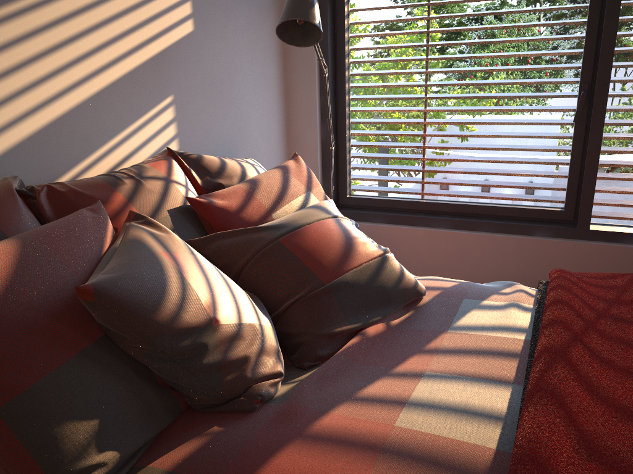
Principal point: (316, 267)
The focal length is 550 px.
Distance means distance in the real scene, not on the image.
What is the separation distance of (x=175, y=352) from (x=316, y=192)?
1.19m

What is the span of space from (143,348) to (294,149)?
2351 millimetres

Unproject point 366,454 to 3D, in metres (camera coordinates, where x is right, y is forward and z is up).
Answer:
(0.10, 1.11, -0.38)

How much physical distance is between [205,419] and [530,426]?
72 centimetres

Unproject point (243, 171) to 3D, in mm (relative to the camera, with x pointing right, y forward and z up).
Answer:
(-312, 2329, 408)

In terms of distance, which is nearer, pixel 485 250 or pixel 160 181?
pixel 160 181

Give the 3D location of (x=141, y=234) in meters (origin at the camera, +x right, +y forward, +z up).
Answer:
(-0.49, 1.53, 0.09)

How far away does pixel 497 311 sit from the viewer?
1.79 meters

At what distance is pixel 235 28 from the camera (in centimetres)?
273

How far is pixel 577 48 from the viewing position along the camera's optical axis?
2757 millimetres

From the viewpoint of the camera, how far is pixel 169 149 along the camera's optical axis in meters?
2.12

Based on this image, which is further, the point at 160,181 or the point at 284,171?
the point at 284,171

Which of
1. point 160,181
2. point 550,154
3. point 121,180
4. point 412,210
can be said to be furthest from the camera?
point 412,210

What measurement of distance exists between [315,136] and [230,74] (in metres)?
0.73

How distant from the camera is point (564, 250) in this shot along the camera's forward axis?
9.58 ft

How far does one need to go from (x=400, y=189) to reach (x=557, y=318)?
78.0 inches

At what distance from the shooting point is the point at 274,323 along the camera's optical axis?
1.68 meters

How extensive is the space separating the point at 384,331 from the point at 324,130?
192 centimetres

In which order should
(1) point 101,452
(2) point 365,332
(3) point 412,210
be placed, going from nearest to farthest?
1. (1) point 101,452
2. (2) point 365,332
3. (3) point 412,210

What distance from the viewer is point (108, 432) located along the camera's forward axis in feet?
3.74

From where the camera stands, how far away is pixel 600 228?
2.90 m

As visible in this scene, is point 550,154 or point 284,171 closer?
point 284,171

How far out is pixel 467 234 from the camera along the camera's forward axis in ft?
10.2
